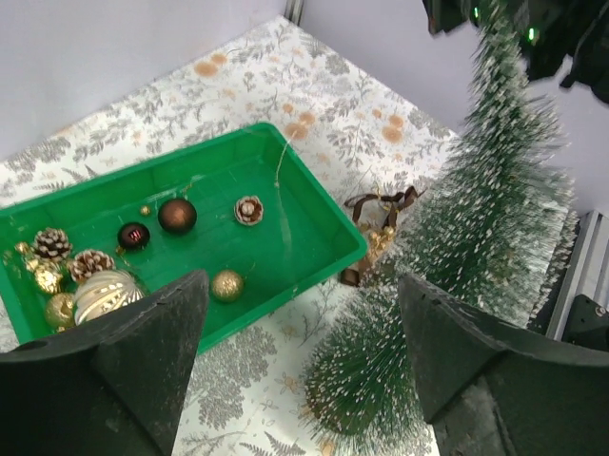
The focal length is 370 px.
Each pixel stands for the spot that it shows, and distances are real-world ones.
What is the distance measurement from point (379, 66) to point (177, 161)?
0.505 m

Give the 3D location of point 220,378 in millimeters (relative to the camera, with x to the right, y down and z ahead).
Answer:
(-97, 166, 417)

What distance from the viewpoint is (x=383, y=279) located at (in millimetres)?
236

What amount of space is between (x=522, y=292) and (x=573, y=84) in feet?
0.581

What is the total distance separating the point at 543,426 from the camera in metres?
0.061

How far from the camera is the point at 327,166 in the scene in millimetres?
609

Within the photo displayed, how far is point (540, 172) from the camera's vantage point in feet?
0.617

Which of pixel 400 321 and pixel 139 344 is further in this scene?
pixel 400 321

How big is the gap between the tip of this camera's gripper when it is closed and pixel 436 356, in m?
0.061

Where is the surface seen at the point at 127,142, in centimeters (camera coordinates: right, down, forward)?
(-26.4, -13.1, 54.5)

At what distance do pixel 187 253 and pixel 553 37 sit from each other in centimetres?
43.2

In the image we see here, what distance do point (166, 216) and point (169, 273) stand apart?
71 millimetres

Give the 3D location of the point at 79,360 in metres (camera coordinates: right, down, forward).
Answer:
(-0.040, 0.023, 0.065)

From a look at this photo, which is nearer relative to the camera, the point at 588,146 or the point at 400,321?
the point at 400,321

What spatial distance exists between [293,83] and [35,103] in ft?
1.340

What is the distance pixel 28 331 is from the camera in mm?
343

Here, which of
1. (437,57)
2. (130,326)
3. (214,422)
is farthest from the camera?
(437,57)

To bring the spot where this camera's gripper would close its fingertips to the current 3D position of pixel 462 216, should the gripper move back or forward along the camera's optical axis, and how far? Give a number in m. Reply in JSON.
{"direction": "forward", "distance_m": 0.051}

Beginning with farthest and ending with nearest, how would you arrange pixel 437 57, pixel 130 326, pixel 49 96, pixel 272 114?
pixel 437 57, pixel 272 114, pixel 49 96, pixel 130 326

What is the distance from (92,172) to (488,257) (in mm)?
509

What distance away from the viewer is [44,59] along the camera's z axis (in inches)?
17.67

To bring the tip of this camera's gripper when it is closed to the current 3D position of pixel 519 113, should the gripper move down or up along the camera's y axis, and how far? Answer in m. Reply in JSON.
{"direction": "up", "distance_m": 0.075}

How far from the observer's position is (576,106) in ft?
2.024

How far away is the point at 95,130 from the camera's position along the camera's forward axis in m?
0.544

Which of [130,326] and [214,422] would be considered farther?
[214,422]

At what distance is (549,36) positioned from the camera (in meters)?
0.273

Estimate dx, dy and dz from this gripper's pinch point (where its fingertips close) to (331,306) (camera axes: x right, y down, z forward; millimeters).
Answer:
(36, 80, 342)
